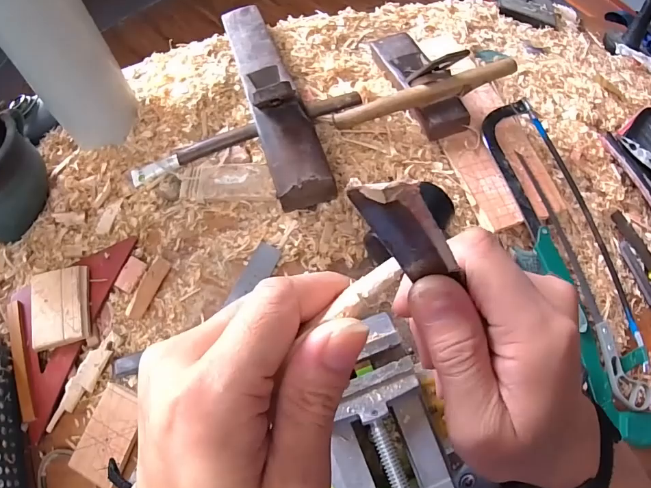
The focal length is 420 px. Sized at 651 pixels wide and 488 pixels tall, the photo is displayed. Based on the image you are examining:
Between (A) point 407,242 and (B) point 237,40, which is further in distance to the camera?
(B) point 237,40

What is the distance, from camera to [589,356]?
0.371 meters

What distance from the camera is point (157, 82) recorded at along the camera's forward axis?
560 millimetres

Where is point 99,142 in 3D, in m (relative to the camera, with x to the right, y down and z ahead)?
(-0.310, -0.149, 0.513)

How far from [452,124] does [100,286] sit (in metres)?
0.454

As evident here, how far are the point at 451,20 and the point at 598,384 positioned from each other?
0.596 metres

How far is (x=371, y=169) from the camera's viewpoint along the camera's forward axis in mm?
472

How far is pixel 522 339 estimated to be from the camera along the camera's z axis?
0.426 feet

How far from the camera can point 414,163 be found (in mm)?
471

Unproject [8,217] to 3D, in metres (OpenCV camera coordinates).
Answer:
(-0.388, -0.044, 0.411)

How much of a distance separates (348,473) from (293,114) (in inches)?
14.38

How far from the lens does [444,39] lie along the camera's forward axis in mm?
606

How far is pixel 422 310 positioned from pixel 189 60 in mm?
597

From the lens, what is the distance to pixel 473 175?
470 mm

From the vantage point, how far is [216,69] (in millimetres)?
559

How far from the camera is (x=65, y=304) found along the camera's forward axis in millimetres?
406

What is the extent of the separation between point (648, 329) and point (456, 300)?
457mm

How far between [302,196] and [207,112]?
0.206m

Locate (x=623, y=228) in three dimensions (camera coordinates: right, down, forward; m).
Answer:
(0.401, -0.032, 0.461)
